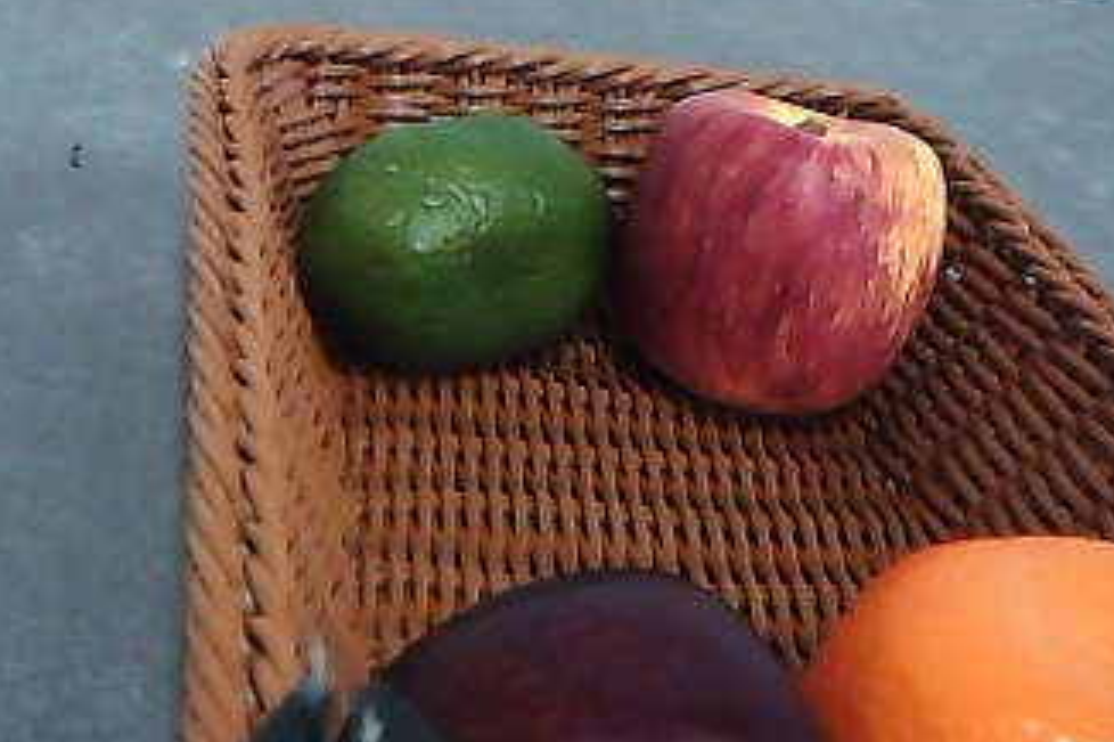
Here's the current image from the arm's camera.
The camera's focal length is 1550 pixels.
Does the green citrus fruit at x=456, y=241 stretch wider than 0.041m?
yes
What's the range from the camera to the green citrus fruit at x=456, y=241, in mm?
335mm
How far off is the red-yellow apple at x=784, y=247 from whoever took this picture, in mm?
333mm
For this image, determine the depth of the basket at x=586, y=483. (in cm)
34.1cm
